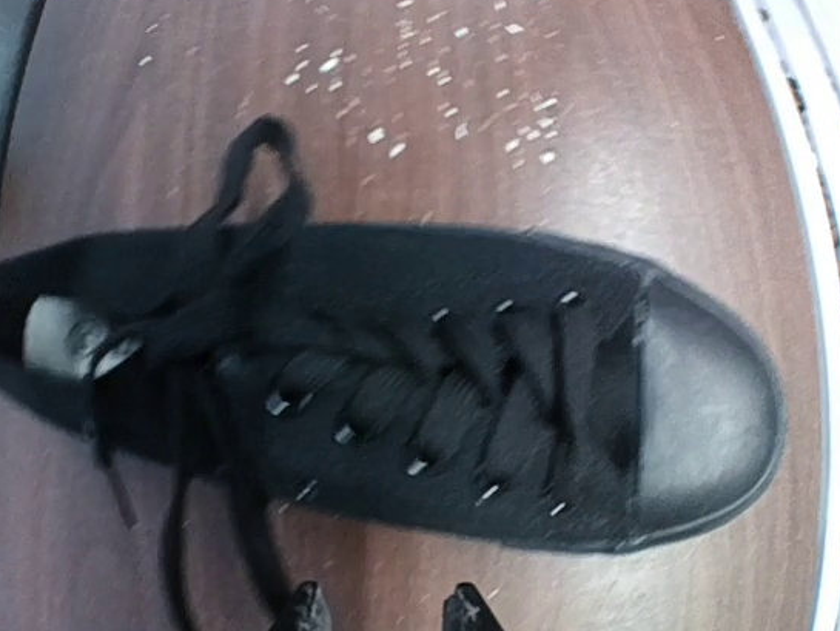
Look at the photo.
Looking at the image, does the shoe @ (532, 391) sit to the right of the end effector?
Yes.

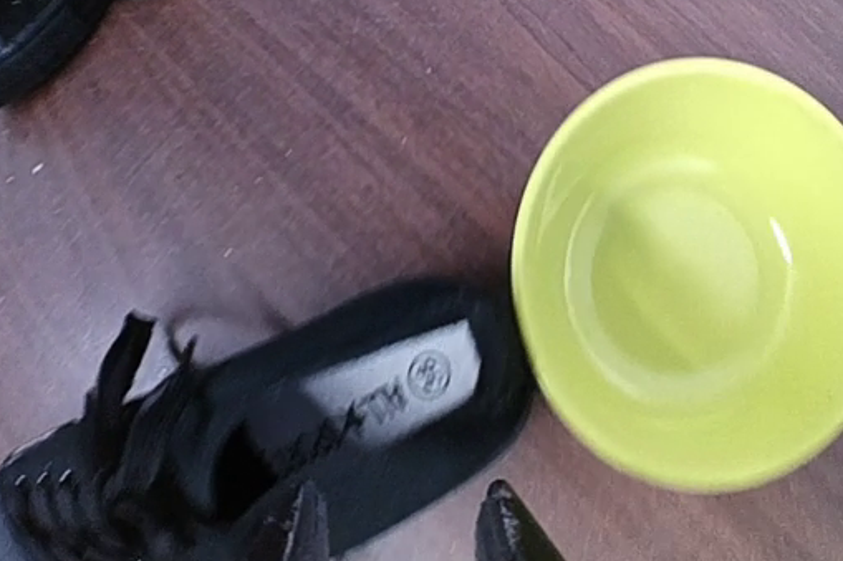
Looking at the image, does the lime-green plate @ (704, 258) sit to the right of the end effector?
Yes.

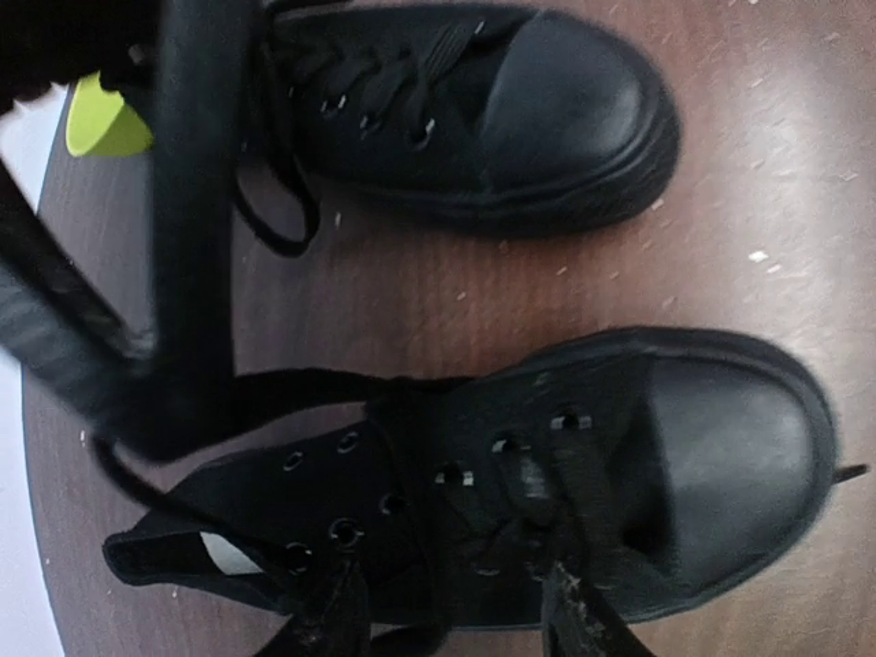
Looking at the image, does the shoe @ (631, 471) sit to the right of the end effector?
Yes.

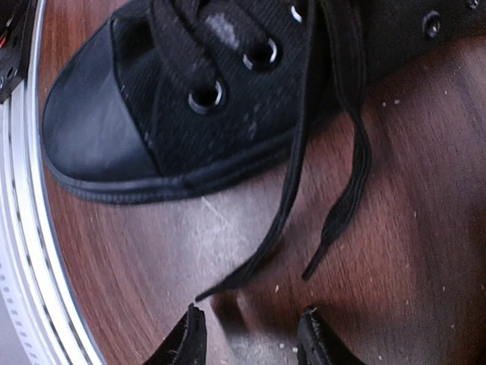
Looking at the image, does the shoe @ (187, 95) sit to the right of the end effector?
No.

